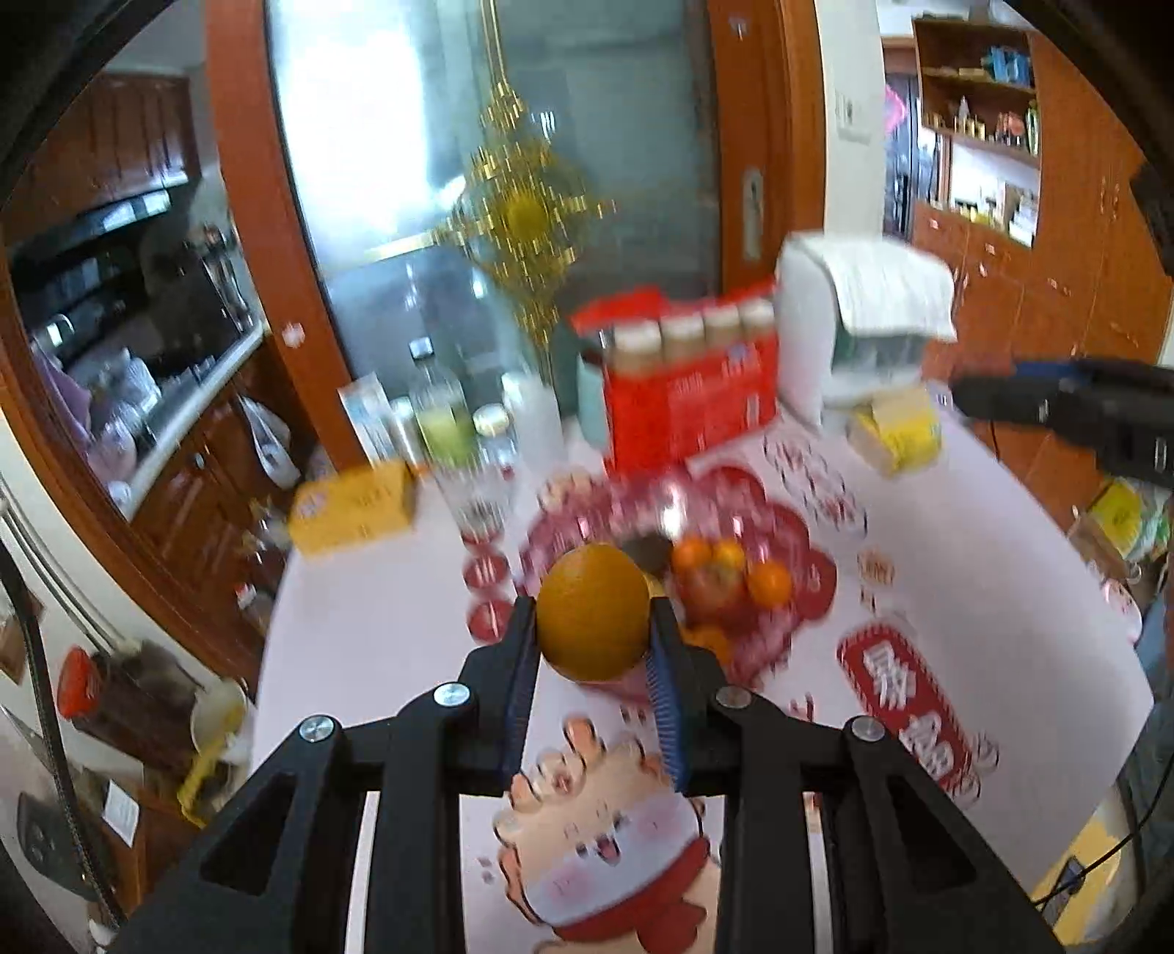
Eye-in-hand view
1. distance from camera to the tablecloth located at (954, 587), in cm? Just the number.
40.3
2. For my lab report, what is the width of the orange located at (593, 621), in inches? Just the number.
1.1
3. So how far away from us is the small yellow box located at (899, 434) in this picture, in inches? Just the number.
20.9
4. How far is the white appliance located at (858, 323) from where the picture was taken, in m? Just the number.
0.461
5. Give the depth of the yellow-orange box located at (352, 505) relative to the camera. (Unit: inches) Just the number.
21.5
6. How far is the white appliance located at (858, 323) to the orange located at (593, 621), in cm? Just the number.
55.4
